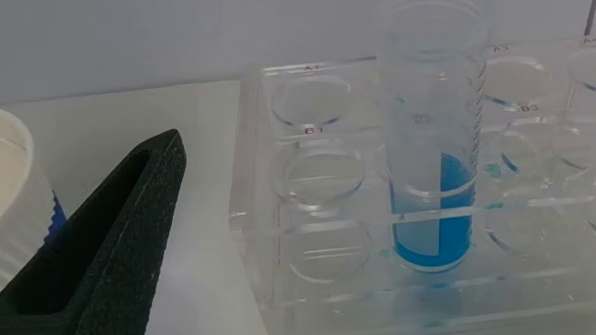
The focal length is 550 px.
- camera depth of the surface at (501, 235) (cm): 24.0
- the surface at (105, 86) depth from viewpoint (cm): 35.9
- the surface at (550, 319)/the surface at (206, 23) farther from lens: surface at (206, 23)
